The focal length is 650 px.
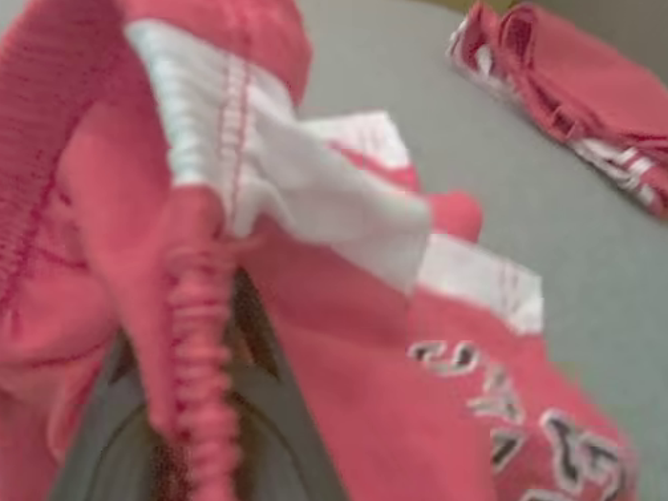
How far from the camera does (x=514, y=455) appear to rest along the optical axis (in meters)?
0.135

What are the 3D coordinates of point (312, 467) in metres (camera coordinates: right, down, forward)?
(-0.002, 0.023, 0.070)

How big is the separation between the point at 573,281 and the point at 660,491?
9.0cm

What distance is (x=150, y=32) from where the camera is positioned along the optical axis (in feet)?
0.253

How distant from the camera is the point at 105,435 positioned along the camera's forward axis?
0.223 ft

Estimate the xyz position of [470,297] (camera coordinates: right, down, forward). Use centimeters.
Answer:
(3.8, 1.3, 19.9)

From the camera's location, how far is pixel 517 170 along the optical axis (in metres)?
0.357

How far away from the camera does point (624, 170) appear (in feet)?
1.290

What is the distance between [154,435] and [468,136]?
0.317 metres

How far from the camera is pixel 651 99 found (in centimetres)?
47.5

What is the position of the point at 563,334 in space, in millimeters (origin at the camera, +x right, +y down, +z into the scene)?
(84, 31, 268)

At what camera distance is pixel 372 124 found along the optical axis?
282 mm

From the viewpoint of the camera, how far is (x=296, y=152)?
0.092m

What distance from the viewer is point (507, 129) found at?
0.395 m
